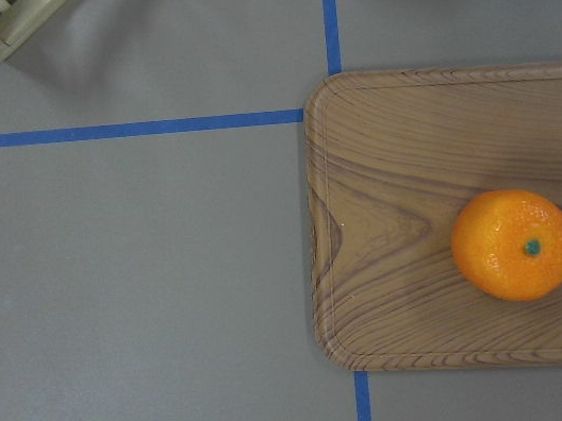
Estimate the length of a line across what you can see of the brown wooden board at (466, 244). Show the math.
Real span ≈ 21.2 cm
Endpoints: (461, 69), (471, 366)
Span in pixels = √((471 − 461)² + (366 − 69)²) = 297 px
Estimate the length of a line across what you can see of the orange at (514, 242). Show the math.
Real span ≈ 6.8 cm
Endpoints: (514, 190), (514, 300)
Span in pixels = 300 − 190 = 110 px
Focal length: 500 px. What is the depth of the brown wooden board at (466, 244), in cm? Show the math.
Depth = focal length × real span ÷ span in pixels = 500 × 21.2 ÷ 297 = 35.7 cm
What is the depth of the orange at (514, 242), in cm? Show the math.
Depth = focal length × real span ÷ span in pixels = 500 × 6.8 ÷ 110 = 30.9 cm
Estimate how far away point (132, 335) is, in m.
0.370
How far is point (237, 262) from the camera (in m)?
0.369
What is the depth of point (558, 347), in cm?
34.7
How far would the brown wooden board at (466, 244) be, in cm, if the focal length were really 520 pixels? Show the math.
Depth = focal length × real span ÷ span in pixels = 520 × 21.2 ÷ 297 = 37.1 cm
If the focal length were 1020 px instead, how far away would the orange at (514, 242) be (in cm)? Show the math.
Depth = focal length × real span ÷ span in pixels = 1020 × 6.8 ÷ 110 = 63.1 cm
